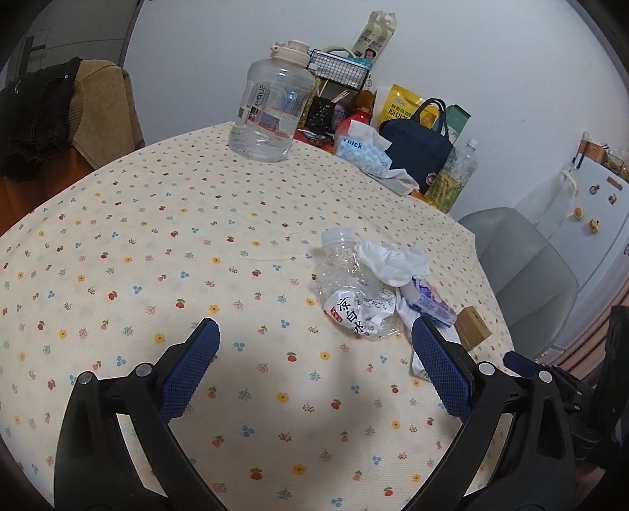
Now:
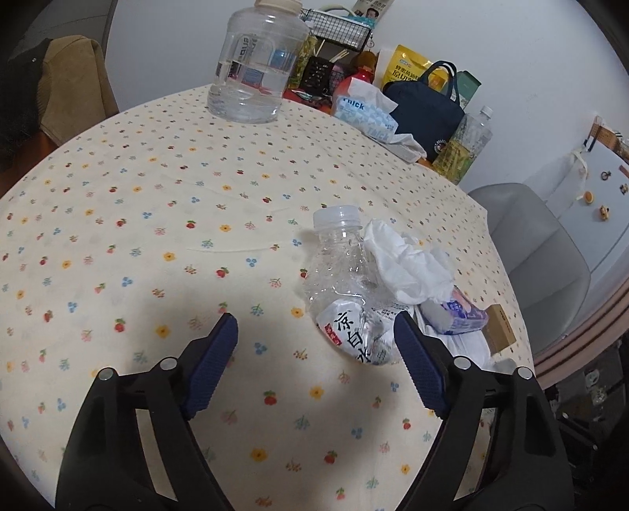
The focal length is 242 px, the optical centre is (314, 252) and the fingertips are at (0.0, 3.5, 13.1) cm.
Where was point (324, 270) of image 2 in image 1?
[329, 272]
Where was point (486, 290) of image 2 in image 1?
[467, 299]
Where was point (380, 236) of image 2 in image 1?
[369, 251]
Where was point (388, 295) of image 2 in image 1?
[376, 290]
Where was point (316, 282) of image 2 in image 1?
[323, 281]
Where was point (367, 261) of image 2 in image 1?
[360, 268]
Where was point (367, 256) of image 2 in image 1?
[361, 264]
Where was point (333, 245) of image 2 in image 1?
[335, 255]
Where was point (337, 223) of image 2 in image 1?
[338, 239]
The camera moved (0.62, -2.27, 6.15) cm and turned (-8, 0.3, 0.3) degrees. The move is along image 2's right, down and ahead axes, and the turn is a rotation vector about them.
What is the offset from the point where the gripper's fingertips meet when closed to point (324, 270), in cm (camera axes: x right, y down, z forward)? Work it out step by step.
Same point in image 1: (329, 272)
Lens distortion: small
With the camera's turn undone = (329, 272) rotated by (8, -0.3, -0.3) degrees = (328, 238)
Disparity in y = 238 - 270 = -32 px
Pixels from centre = 238 - 252 = -14 px
Depth = (focal length * move down - pixels from centre * move ahead) / disparity = (242 * (-2.27) - (-14) * 6.15) / (-32) = (-549.34 - (-86.1)) / (-32) = -463.24 / (-32) = 14.5 cm
Right of the camera = (x - centre x) * depth / focal length = (324 - 314) * 14.5 / 242 = 0.6 cm
Down from the camera = (y - centre y) * depth / focal length = (270 - 252) * 14.5 / 242 = 1.1 cm
From the fingertips = (right, down, depth) - fingertips = (0.6, 1.1, 14.5) - (0.0, 3.5, 13.1) = (0.6, -2.4, 1.4) cm
Is that point where the fingertips would close? no
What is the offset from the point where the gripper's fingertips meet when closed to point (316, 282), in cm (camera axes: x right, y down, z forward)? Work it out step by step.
Same point in image 1: (323, 281)
Lens distortion: small
With the camera's turn undone = (323, 281) rotated by (8, -0.3, -0.3) degrees = (322, 247)
Disparity in y = 247 - 282 = -35 px
Pixels from centre = 247 - 252 = -5 px
Depth = (focal length * move down - pixels from centre * move ahead) / disparity = (242 * (-2.27) - (-5) * 6.15) / (-35) = (-549.34 - (-30.75)) / (-35) = -518.59 / (-35) = 14.8 cm
Right of the camera = (x - centre x) * depth / focal length = (316 - 314) * 14.8 / 242 = 0.1 cm
Down from the camera = (y - centre y) * depth / focal length = (282 - 252) * 14.8 / 242 = 1.8 cm
From the fingertips = (right, down, depth) - fingertips = (0.1, 1.8, 14.8) - (0.0, 3.5, 13.1) = (0.1, -1.7, 1.7) cm
Is that point where the fingertips would close? no
